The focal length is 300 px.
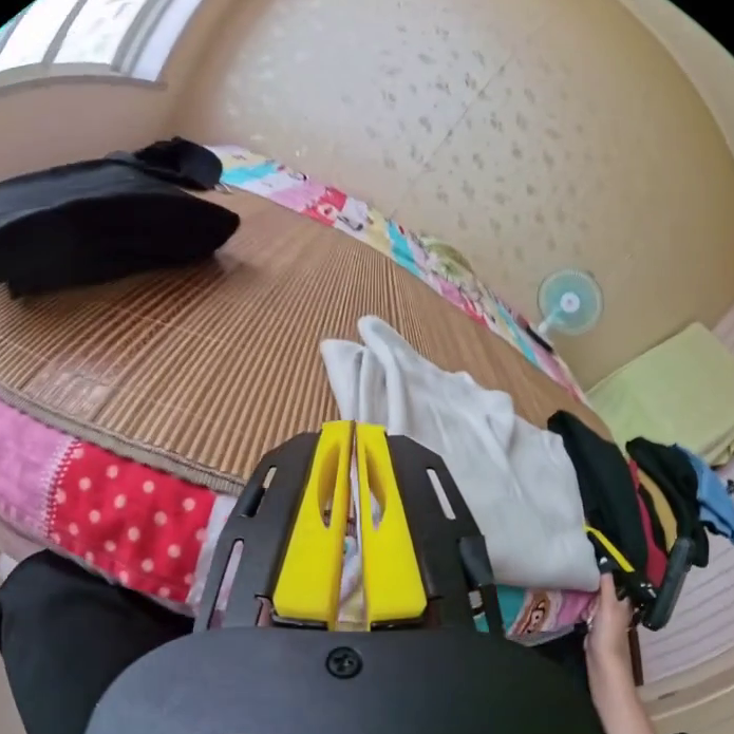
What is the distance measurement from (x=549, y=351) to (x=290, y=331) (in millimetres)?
1604

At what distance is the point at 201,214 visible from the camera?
0.342 m

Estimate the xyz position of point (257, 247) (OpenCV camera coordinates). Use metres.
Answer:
(-0.198, -0.227, 0.518)

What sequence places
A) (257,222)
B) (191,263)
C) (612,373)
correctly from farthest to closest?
(612,373) → (257,222) → (191,263)

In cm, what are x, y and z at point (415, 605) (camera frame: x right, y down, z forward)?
(1.2, 5.3, 5.2)

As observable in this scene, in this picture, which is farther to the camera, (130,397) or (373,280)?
(373,280)

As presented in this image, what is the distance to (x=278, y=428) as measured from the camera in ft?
0.846

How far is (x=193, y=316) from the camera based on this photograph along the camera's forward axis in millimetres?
306

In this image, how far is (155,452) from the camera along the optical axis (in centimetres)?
18.0

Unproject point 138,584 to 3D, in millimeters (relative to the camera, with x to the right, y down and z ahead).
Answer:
(-159, 139, 128)

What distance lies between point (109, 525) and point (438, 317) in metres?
0.768

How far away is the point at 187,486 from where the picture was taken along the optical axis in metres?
0.179

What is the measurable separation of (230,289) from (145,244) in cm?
12.9

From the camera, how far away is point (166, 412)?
20.8cm

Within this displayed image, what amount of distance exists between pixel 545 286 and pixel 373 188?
41.11 inches

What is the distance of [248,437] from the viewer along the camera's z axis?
0.234 m

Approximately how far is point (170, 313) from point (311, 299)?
21.9 cm

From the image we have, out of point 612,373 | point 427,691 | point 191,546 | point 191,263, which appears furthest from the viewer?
point 612,373

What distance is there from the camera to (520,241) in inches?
59.99

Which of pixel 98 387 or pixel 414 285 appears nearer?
pixel 98 387

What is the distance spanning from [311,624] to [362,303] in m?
0.532

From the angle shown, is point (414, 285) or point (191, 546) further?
point (414, 285)

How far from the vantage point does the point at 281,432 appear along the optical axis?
0.255 metres
